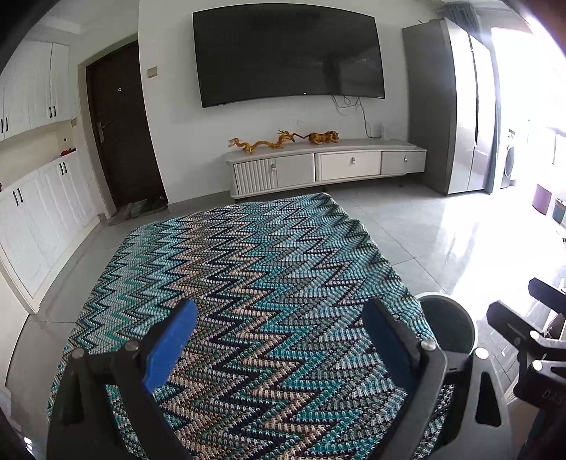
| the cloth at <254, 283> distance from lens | 0.32 m. |
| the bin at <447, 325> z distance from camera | 0.46 m. |
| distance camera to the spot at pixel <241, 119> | 1.47 m. |
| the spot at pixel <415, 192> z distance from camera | 1.66 m. |
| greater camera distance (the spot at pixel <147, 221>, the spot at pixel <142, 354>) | The spot at pixel <147, 221>. |
